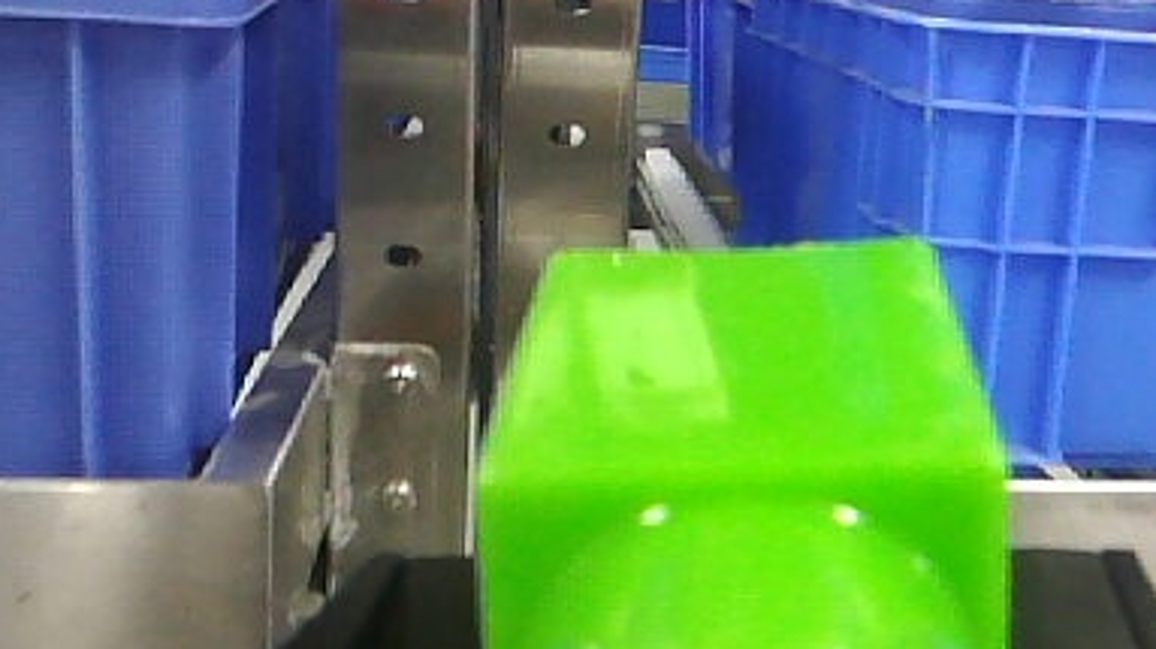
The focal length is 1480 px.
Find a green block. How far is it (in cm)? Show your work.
Position in the image: (737, 478)
Opposite edges: (484, 631), (1010, 627)
Apparent size = √((1010 − 484)² + (631 − 627)²) = 526 px
True size ≈ 3.0 cm
Distance = focal length × true size ÷ apparent size = 1480 × 3.0 ÷ 526 = 8.4 cm
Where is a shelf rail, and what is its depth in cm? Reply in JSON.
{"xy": [40, 599], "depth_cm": 44.6}
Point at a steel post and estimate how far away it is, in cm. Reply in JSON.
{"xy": [571, 52], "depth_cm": 54.4}
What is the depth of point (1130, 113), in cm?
50.8
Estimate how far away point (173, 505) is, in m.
0.451
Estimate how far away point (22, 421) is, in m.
0.429
